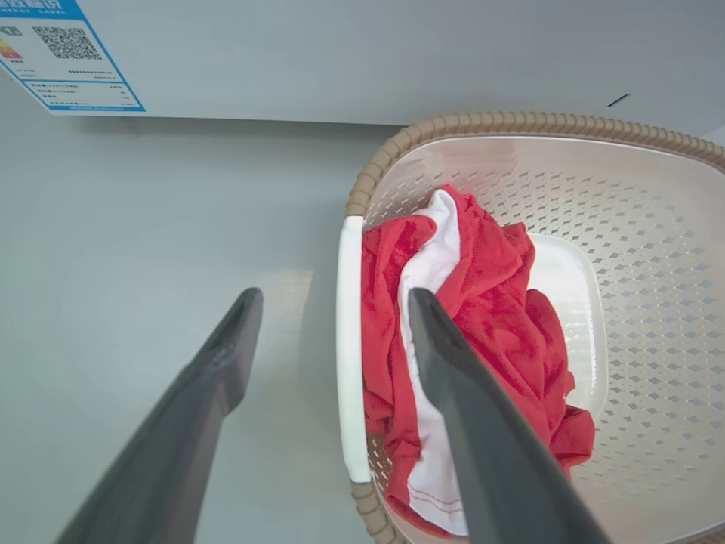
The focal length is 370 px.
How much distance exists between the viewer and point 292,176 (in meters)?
0.339

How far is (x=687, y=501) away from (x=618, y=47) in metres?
0.296

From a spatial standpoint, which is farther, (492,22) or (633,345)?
(633,345)

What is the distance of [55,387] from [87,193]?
0.159 m

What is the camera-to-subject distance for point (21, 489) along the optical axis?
0.775 feet

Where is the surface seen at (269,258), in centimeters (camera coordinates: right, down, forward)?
(-8.1, -1.2, 32.0)

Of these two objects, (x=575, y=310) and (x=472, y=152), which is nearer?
(x=472, y=152)

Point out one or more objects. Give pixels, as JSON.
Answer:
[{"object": "blue-edged sticker", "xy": [50, 52]}]

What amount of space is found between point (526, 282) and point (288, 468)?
228mm

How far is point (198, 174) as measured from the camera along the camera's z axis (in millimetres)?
320

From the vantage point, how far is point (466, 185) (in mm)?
263

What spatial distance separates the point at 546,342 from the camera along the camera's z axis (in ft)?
0.775

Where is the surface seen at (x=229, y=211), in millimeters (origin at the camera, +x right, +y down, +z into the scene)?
(-116, -54, 322)

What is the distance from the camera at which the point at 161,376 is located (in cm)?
27.7

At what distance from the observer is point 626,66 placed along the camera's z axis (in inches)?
10.55

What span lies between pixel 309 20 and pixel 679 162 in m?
0.247

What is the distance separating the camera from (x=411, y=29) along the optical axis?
23.0 centimetres

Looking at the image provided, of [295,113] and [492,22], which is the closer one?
[492,22]
